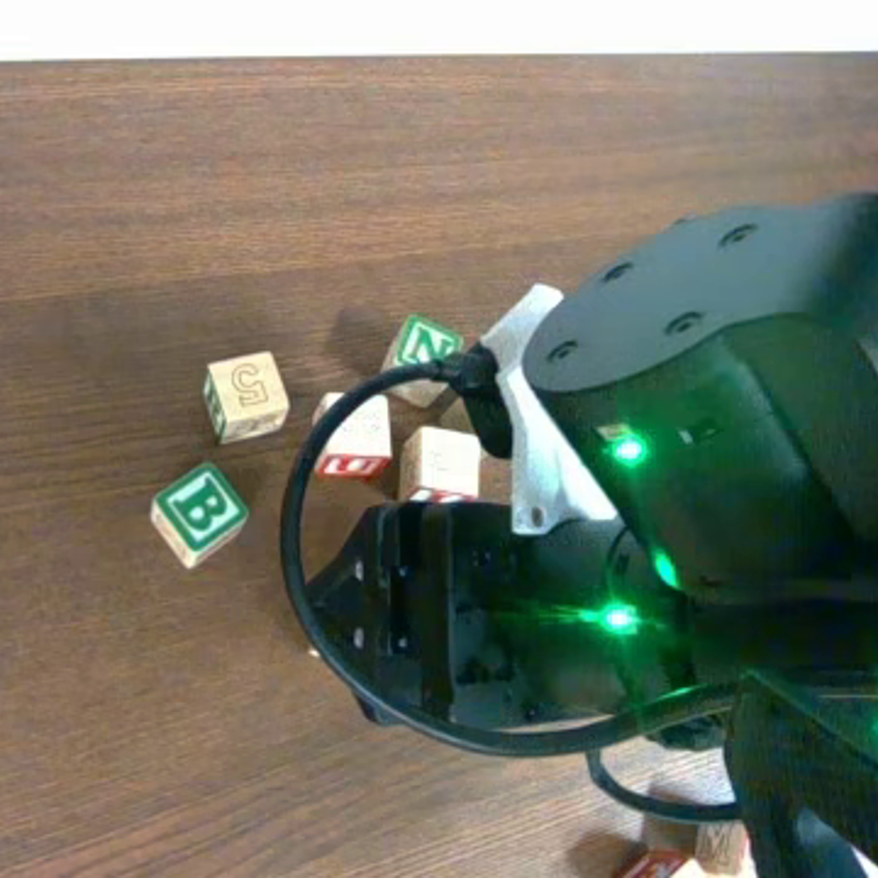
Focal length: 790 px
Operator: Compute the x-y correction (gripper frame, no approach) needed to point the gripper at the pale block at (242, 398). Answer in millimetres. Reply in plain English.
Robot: The alignment correction needed for the pale block at (242, 398) in the gripper frame is 46 mm left and 67 mm down.
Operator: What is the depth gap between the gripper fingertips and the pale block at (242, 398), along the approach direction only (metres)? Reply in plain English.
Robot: The along-axis distance from the fingertips to the pale block at (242, 398) works out to 0.258 m.
